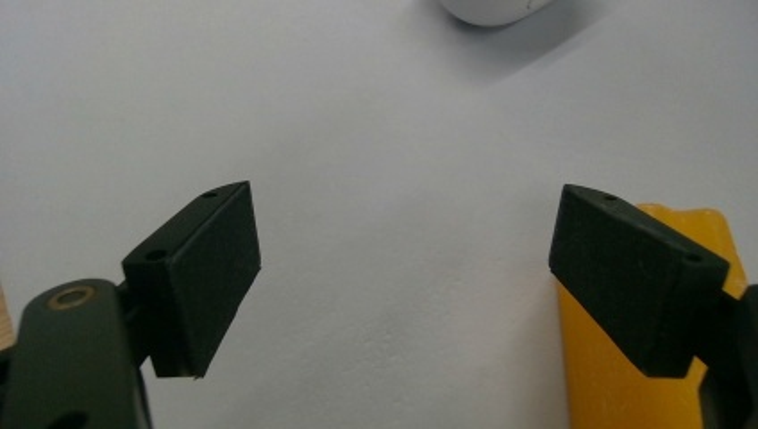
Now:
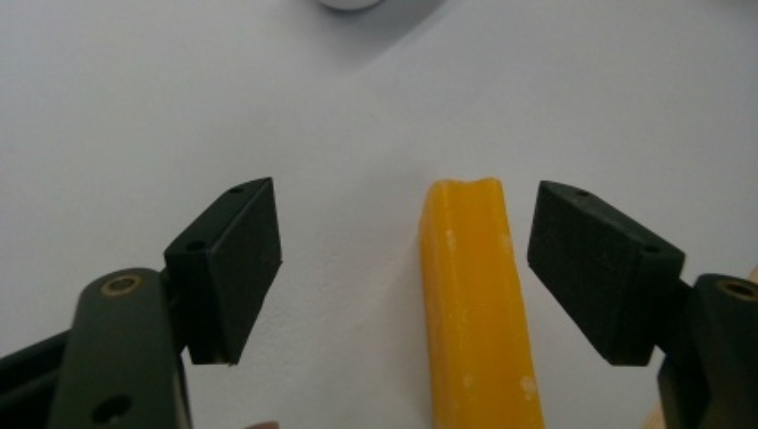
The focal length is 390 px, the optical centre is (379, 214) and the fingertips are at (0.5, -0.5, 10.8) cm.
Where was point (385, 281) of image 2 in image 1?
[515, 319]
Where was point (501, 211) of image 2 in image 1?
[728, 244]
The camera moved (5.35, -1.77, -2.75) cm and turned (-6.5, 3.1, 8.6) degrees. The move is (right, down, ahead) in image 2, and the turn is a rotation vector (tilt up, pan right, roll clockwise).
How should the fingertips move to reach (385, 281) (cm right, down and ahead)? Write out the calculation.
Match in image 1: (515, 319)
Lens distortion: small
With the camera's turn undone = (515, 319) rotated by (6.5, -3.1, -8.6) degrees = (500, 253)
Disparity in x = 500 - 385 = 115 px
Pixels from centre = 500 - 379 = 121 px
Depth = (focal length × move right - pixels from centre × move ahead) / disparity = (390 × 5.35 - 121 × (-2.75)) / 115 = (2086.5 - (-332.75)) / 115 = 2419.25 / 115 = 21.0 cm
Right of the camera = (x - centre x) × depth / focal length = (385 - 379) × 21.0 / 390 = 0.3 cm
Down from the camera = (y - centre y) × depth / focal length = (281 - 214) × 21.0 / 390 = 3.6 cm
From the fingertips = (right, down, depth) - fingertips = (0.3, 3.6, 21.0) - (0.5, -0.5, 10.8) = (-0.2, 4.1, 10.2) cm
Between the fingers? no
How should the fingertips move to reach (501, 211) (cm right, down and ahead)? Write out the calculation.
Match in image 1: (728, 244)
Lens distortion: small
With the camera's turn undone = (728, 244) rotated by (6.5, -3.1, -8.6) degrees = (691, 151)
Disparity in x = 691 - 501 = 190 px
Pixels from centre = 691 - 379 = 312 px
Depth = (focal length × move right - pixels from centre × move ahead) / disparity = (390 × 5.35 - 312 × (-2.75)) / 190 = (2086.5 - (-858)) / 190 = 2944.5 / 190 = 15.5 cm
Right of the camera = (x - centre x) × depth / focal length = (501 - 379) × 15.5 / 390 = 4.8 cm
Down from the camera = (y - centre y) × depth / focal length = (211 - 214) × 15.5 / 390 = -0.1 cm
From the fingertips = (right, down, depth) - fingertips = (4.8, -0.1, 15.5) - (0.5, -0.5, 10.8) = (4.3, 0.4, 4.7) cm
Between the fingers? no
